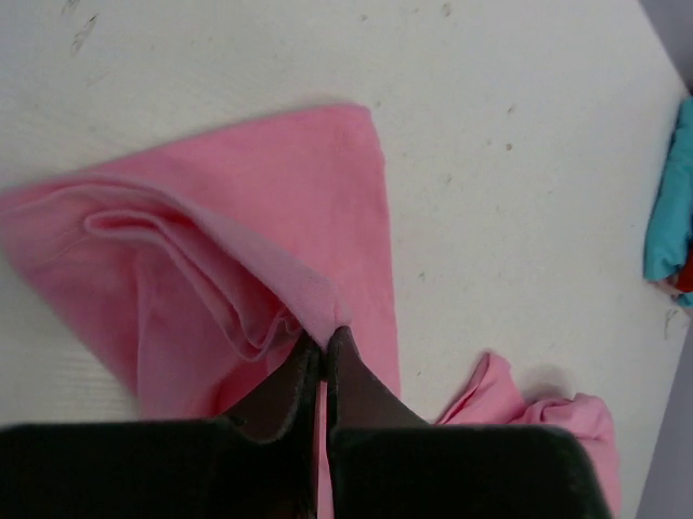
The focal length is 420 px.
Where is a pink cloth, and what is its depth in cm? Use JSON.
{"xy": [186, 254], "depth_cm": 17.4}
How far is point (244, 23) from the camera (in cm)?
19.4
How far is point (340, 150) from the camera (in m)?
0.233
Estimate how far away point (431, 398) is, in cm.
30.8
